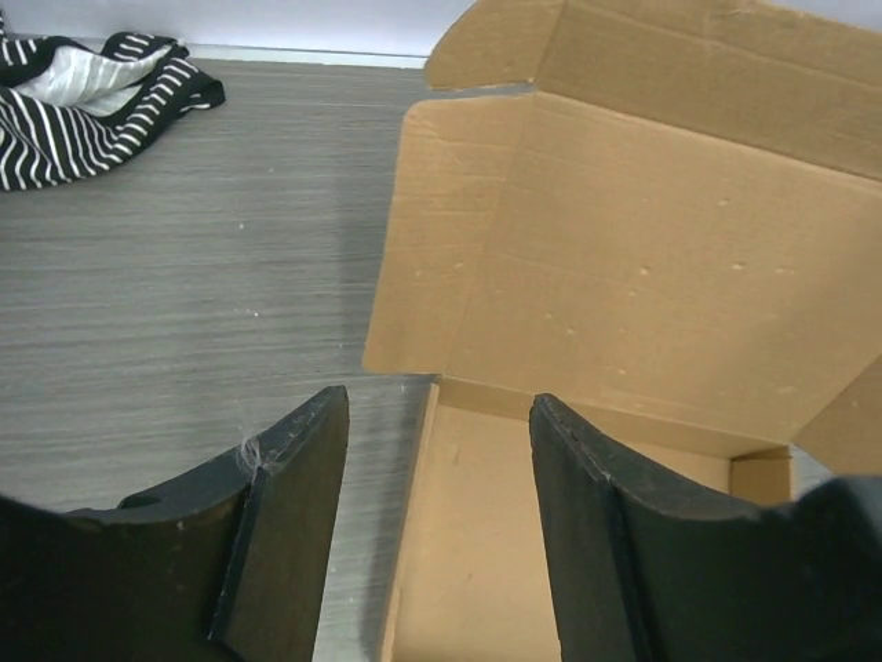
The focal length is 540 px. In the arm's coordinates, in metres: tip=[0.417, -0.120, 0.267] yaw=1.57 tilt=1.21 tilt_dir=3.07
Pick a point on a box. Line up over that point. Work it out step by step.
Box: pixel (638, 237)
Where the gripper would land: (368, 466)
Error right in the picture: about 0.116 m
Error up in the picture: about 0.100 m
Picture right, in the arm's axes = (cos(yaw), sin(yaw)) = (cos(1.57), sin(1.57)) = (0.001, 1.000)
Picture up, in the arm's axes = (-sin(yaw), cos(yaw)) = (-1.000, 0.001)
Move = error right * picture right + error up * picture up = 0.116 * (0.001, 1.000) + 0.100 * (-1.000, 0.001) = (-0.100, 0.116) m
New position = tip + move = (0.417, -0.120) + (-0.100, 0.116) = (0.317, -0.004) m
Distance to move = sqrt((-0.100)^2 + 0.116^2) = 0.153 m
Lined up already (within 0.02 m)? 0.153 >= 0.02, so no
